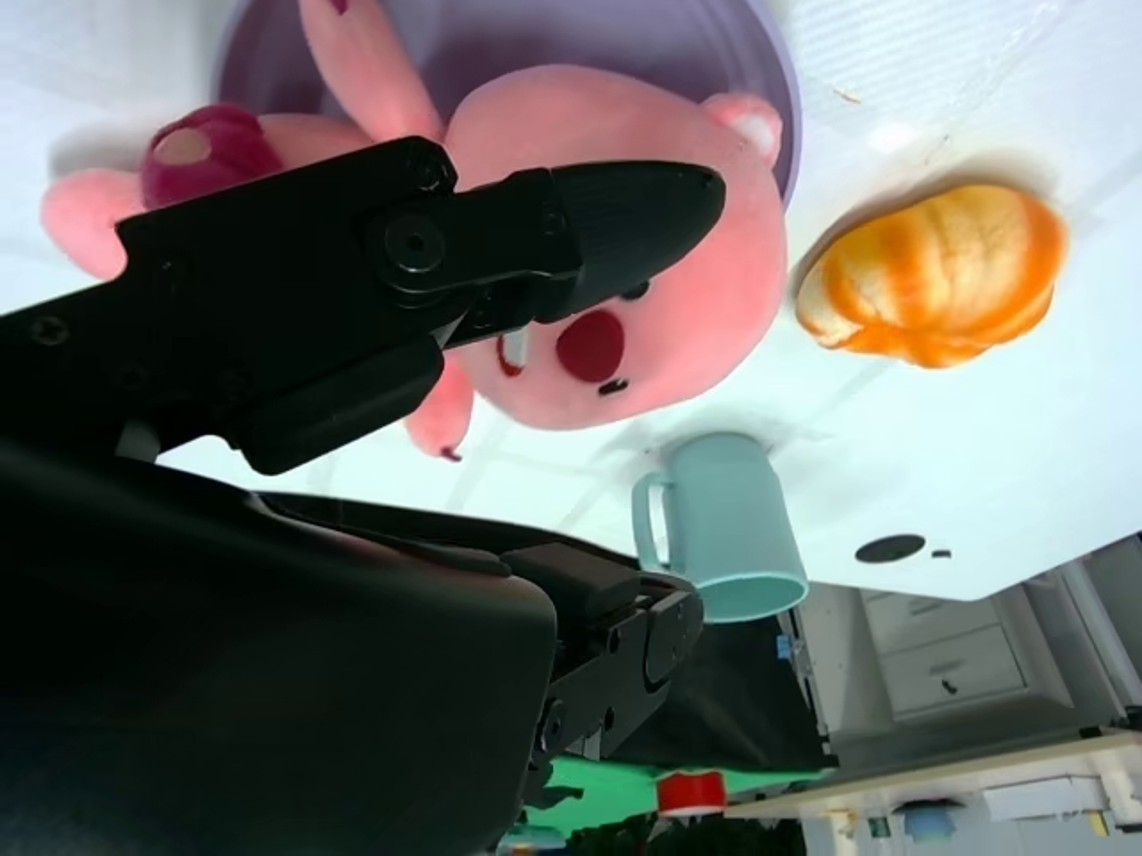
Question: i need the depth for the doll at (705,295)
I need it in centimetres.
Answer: 19.6 cm.

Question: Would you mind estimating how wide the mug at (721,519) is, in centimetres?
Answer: 9.0 cm.

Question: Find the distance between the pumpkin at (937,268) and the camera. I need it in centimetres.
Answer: 27.3 cm.

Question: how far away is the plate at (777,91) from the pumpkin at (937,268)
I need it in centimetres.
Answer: 10.2 cm.

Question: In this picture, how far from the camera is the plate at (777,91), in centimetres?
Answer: 22.4 cm.

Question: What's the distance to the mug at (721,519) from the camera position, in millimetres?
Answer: 396 mm.

